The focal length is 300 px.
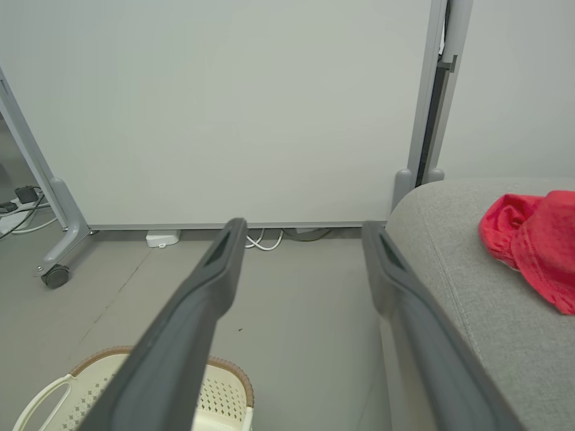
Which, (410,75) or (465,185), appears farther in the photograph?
(410,75)

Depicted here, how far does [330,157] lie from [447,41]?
34.3cm

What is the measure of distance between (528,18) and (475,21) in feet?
0.335

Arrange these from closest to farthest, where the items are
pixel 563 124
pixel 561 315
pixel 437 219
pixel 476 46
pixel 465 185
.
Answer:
pixel 561 315
pixel 437 219
pixel 465 185
pixel 476 46
pixel 563 124

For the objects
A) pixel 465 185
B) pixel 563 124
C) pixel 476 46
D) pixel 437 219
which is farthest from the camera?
pixel 563 124

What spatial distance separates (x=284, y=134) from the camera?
0.703 meters

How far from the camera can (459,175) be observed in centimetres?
71.8

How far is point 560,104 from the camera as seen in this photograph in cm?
58.5

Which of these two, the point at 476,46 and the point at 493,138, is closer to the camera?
the point at 476,46

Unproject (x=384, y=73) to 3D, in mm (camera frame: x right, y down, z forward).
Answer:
(205, -303, 603)

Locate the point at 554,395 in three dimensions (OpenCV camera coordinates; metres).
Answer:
(0.185, 0.126, 0.182)

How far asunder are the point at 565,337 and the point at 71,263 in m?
1.106

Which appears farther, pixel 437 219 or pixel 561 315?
pixel 437 219

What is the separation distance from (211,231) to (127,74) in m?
0.500

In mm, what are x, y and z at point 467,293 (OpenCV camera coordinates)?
(176, 76, 273)

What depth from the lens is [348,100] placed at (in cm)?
64.3

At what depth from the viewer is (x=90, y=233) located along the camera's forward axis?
0.942 m

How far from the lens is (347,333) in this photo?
627mm

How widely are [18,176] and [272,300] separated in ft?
5.315

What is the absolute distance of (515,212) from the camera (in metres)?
0.289

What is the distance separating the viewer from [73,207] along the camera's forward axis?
886 millimetres

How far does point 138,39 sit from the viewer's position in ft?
2.019

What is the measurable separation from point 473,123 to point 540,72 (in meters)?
0.157
